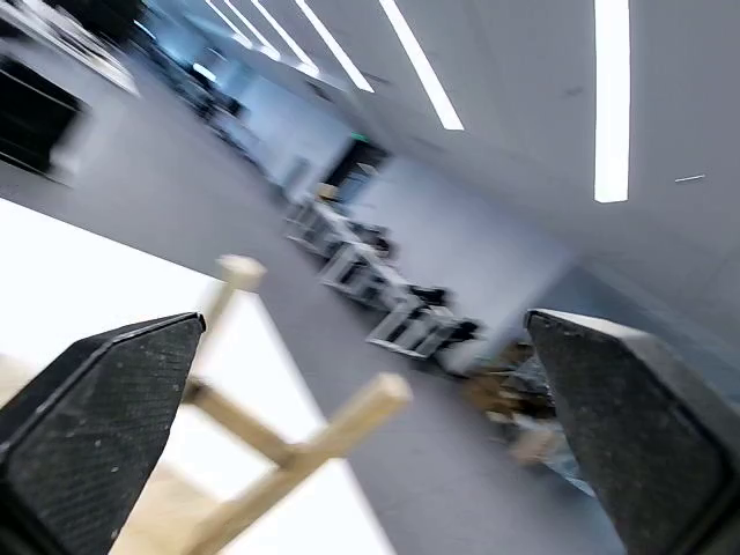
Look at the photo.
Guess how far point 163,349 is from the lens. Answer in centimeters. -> 8.2 centimeters, roughly.
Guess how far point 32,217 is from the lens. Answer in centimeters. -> 55.9 centimeters, roughly.
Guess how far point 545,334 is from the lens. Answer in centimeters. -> 9.1 centimeters, roughly.
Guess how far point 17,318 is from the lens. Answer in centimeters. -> 39.6 centimeters, roughly.
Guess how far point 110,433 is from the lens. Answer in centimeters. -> 6.5 centimeters, roughly.
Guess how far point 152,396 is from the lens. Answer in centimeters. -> 7.8 centimeters, roughly.
